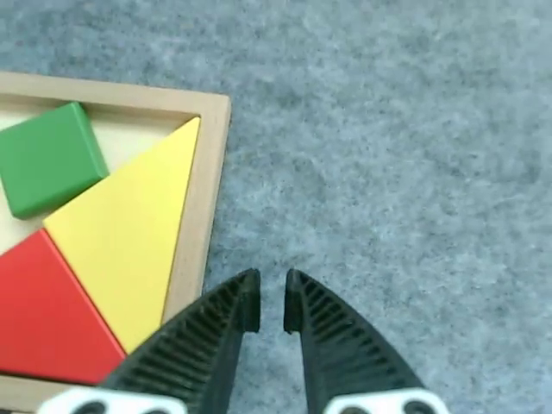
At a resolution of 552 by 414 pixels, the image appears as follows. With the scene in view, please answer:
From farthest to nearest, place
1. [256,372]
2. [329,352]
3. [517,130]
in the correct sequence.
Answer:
[517,130], [256,372], [329,352]

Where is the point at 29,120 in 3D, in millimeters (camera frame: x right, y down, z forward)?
(-98, -33, 149)

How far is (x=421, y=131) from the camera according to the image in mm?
160

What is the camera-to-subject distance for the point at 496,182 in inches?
6.10

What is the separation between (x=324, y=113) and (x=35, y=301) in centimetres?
12.7

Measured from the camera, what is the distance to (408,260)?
147 millimetres

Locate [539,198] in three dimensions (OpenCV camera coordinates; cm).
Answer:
(10.0, -0.3, 15.3)

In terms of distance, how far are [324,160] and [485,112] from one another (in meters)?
0.071

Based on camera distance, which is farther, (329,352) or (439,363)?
(439,363)

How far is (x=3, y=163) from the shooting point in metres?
0.144

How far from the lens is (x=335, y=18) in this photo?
17.3 cm

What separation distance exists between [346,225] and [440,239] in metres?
0.036

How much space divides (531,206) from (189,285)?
5.26 inches

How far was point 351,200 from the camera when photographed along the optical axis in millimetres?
153

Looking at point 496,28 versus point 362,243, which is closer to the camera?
point 362,243

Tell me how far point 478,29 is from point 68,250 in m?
0.190

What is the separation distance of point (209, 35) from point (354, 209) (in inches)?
3.88

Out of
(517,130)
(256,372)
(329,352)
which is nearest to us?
(329,352)

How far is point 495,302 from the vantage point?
0.144 meters

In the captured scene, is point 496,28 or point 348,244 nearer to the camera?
point 348,244

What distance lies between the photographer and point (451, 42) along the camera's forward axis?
0.560ft

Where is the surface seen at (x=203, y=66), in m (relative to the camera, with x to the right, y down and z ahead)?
(-0.035, -0.060, 0.167)

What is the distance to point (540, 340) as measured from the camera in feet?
0.461
